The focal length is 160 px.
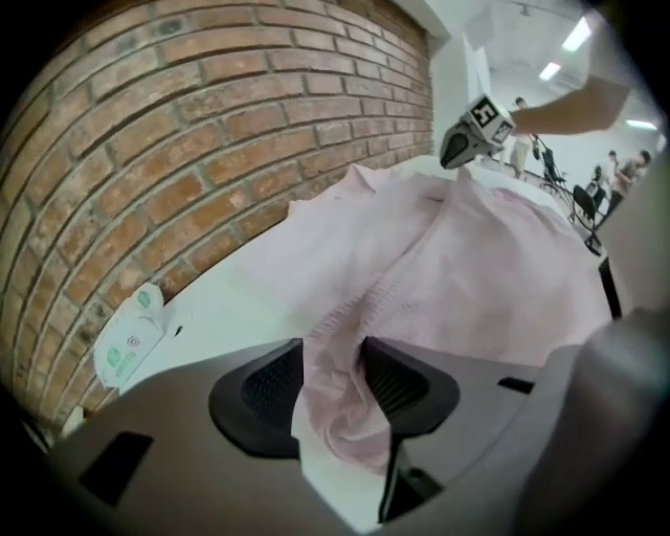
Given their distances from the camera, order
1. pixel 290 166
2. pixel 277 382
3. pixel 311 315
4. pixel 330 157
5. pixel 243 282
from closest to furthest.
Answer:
pixel 277 382 < pixel 311 315 < pixel 243 282 < pixel 290 166 < pixel 330 157

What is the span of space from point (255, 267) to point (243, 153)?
0.219 meters

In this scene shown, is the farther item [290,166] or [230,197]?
[290,166]

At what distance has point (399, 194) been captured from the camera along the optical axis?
294 mm

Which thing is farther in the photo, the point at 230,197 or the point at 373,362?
the point at 230,197

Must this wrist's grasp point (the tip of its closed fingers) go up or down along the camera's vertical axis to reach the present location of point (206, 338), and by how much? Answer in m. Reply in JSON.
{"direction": "down", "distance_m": 0.040}

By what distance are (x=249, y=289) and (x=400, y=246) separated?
0.697ft

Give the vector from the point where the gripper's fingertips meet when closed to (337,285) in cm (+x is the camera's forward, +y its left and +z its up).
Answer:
(6.5, 0.5, 3.0)

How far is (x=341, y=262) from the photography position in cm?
19.8

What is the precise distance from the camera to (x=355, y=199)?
32.0cm

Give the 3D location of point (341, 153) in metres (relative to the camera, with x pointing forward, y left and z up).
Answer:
(0.370, -0.019, 0.301)

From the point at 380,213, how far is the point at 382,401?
25.9 centimetres

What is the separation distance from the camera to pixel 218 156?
8.13 inches

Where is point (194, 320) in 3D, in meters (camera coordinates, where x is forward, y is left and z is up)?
(0.177, 0.205, -0.082)

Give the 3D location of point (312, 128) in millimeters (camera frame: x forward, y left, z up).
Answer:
(289, 50, 313)

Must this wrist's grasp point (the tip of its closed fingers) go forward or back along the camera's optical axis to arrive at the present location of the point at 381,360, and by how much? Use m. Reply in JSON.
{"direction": "back", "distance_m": 0.037}

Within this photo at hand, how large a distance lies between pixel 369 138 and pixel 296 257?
0.448m

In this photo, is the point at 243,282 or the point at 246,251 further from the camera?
the point at 246,251

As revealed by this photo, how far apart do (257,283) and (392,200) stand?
279 mm

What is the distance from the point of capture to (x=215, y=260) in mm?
283

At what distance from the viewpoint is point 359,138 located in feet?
1.250

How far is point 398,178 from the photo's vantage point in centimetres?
36.5

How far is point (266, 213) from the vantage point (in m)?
0.319

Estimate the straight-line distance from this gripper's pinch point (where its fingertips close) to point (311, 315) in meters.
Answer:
0.057

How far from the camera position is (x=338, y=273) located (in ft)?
0.610

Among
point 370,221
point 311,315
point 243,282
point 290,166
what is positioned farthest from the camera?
point 290,166

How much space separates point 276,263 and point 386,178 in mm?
355
